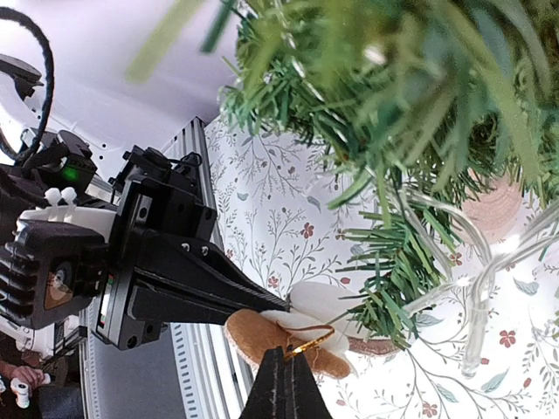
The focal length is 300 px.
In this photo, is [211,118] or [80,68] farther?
[211,118]

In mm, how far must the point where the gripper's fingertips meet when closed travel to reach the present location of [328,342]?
41

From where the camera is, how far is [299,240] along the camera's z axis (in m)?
0.366

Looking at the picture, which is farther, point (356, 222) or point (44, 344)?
point (44, 344)

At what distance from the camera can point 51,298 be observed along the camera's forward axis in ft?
0.261

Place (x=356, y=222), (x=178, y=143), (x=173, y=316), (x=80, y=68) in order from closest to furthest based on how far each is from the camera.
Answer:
(x=173, y=316), (x=356, y=222), (x=80, y=68), (x=178, y=143)

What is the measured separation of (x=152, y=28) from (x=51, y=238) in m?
0.546

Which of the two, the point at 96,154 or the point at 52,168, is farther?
the point at 96,154

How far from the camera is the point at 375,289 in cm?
11.0

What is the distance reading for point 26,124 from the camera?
0.715 ft

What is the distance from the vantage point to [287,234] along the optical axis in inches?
14.93

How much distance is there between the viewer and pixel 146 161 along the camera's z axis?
420 millimetres

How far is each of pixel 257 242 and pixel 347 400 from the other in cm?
23.3

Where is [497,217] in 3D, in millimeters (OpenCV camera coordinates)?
(178, 8, 200)

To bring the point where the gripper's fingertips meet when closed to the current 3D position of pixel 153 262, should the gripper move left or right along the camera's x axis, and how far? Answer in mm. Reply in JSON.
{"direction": "left", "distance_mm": 65}

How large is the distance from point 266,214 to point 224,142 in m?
0.204

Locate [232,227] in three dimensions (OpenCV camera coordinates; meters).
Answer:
(-0.072, 0.029, 0.443)

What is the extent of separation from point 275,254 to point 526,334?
301mm

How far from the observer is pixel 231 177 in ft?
1.610

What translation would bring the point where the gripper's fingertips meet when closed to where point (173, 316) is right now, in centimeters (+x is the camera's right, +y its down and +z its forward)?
(-5.5, 0.2, 4.4)

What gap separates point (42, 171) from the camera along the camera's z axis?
0.590ft

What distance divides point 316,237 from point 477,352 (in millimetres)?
220

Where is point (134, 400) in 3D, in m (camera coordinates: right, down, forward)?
(-0.270, 0.355, 0.424)

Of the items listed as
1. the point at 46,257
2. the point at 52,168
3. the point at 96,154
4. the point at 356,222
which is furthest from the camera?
the point at 96,154

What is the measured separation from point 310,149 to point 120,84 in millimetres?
436

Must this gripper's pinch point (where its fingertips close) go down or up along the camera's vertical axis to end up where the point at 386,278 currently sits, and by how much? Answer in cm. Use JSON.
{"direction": "up", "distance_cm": 2.4}

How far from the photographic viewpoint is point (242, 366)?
0.340 m
